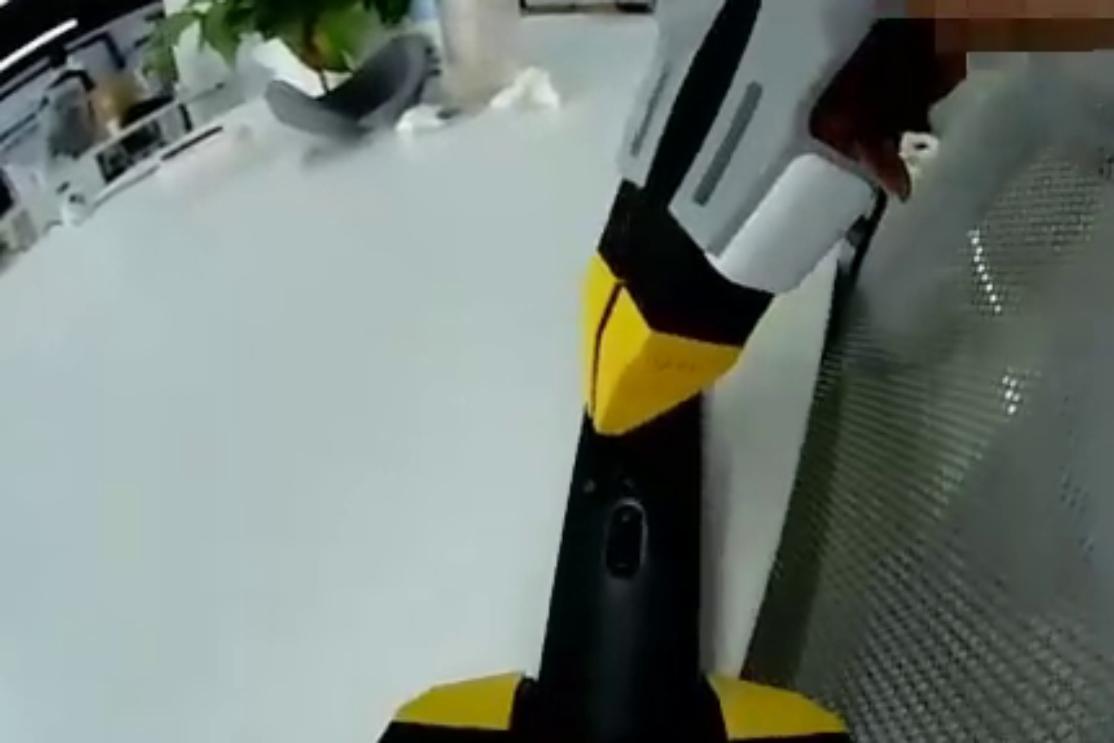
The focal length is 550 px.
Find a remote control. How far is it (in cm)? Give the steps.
Position in the image: (617, 570)
Edge pixels: (550, 604), (698, 604)
Size in the image = 698 − 550 = 148 px
Physical size ≈ 3.7 cm
Depth = focal length × physical size / size in the image = 550 × 3.7 / 148 = 13.8 cm
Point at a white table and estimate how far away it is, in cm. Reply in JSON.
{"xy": [231, 462], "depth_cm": 17.7}
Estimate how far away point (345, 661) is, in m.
0.128
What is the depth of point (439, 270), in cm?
26.1
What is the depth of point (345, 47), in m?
0.418
